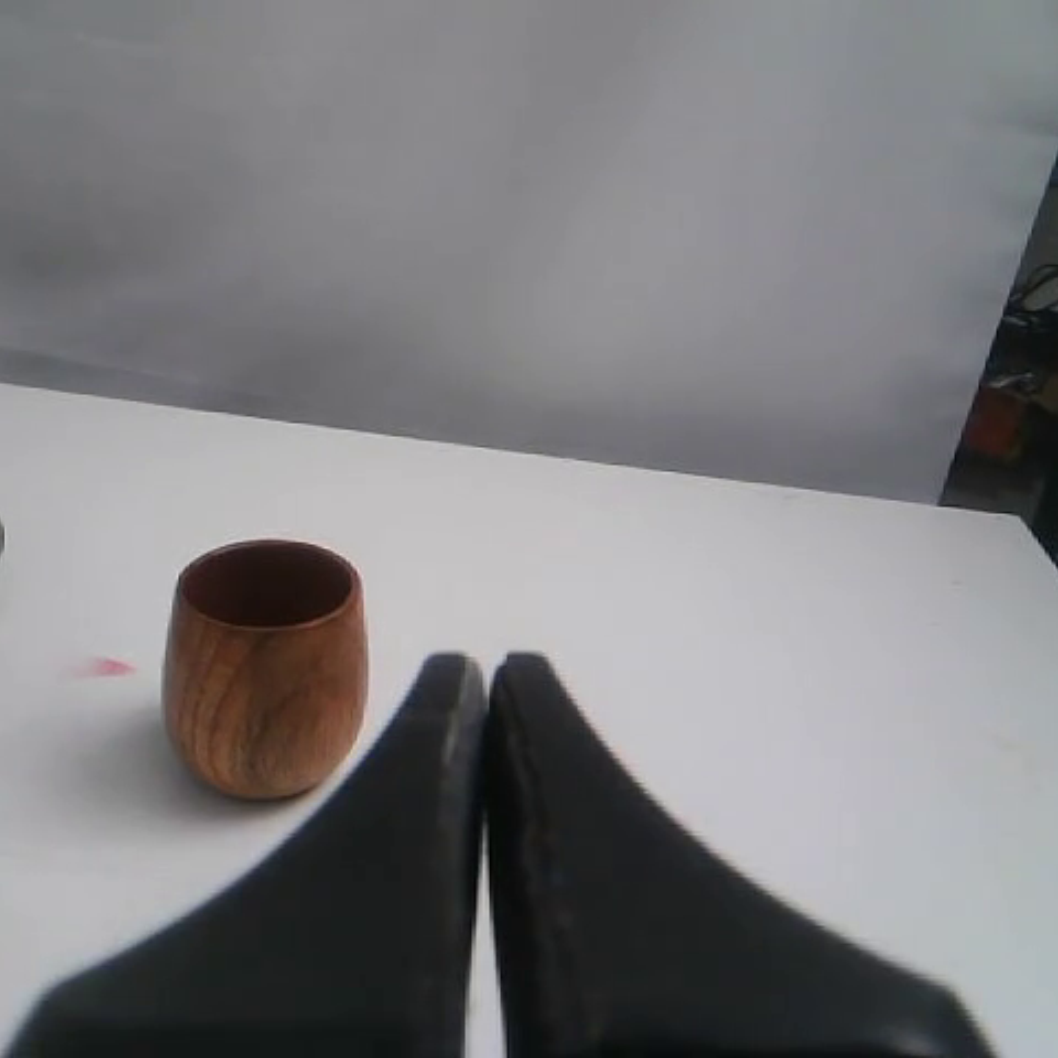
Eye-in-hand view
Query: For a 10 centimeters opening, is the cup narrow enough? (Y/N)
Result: Y
